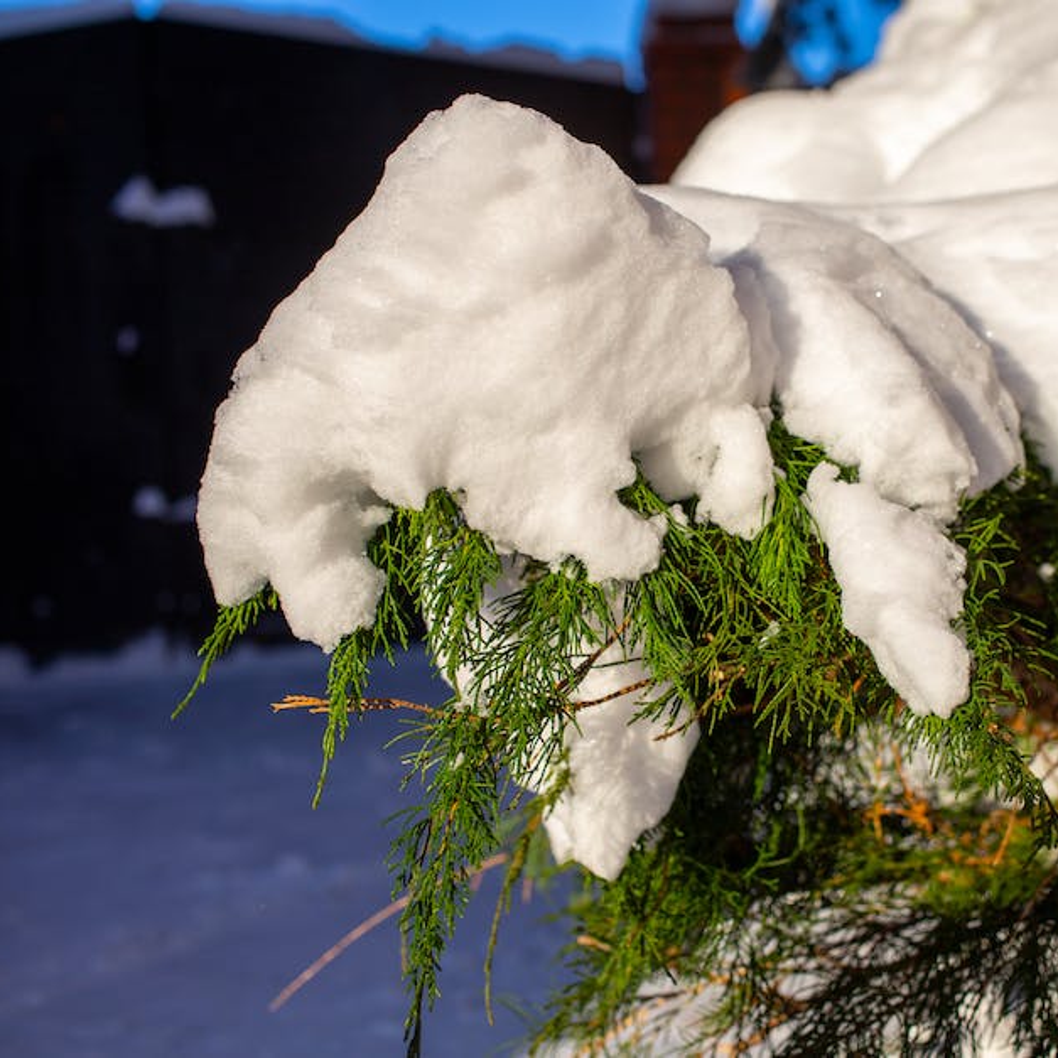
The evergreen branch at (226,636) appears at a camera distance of 0.58 metres.
